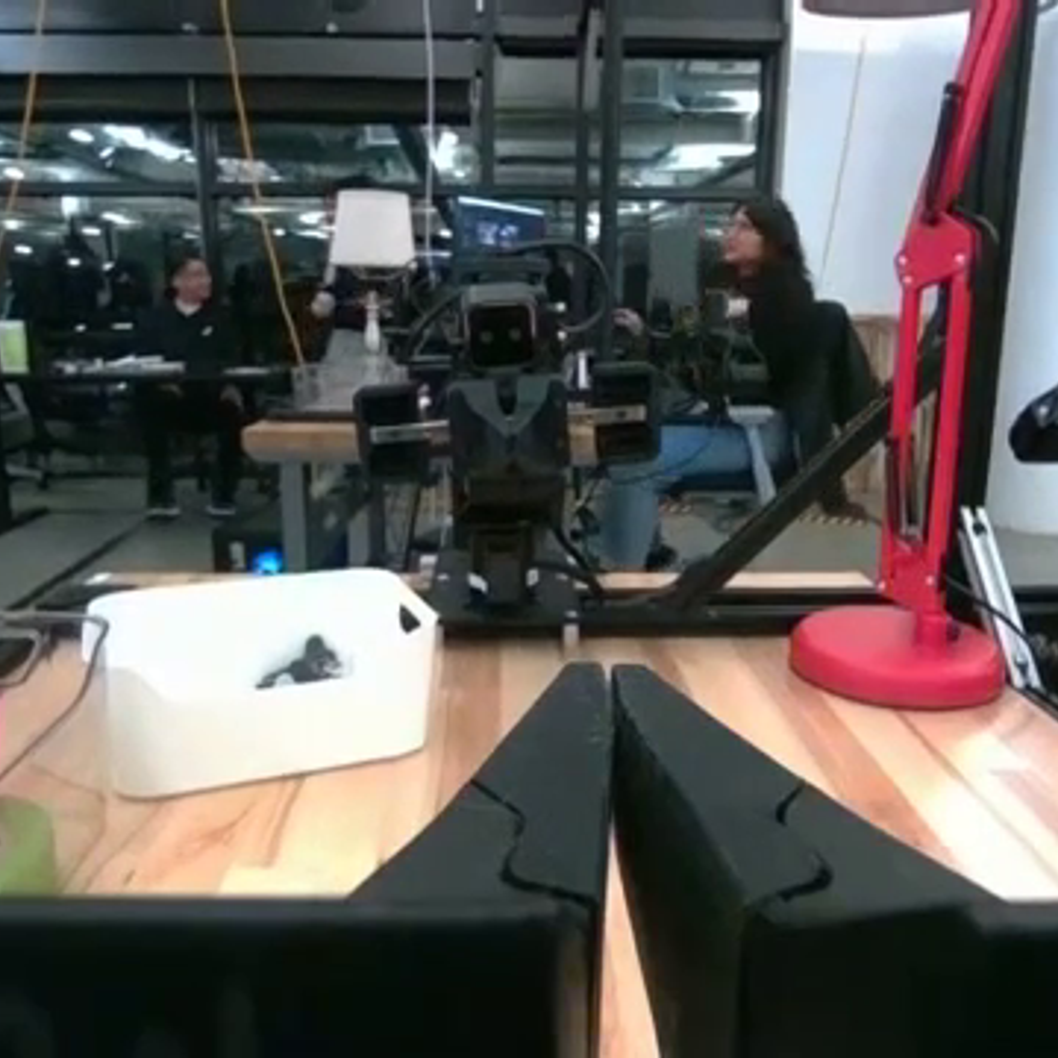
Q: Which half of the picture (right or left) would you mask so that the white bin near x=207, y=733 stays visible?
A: right
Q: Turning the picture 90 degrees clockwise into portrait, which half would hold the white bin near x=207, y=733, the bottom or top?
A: top
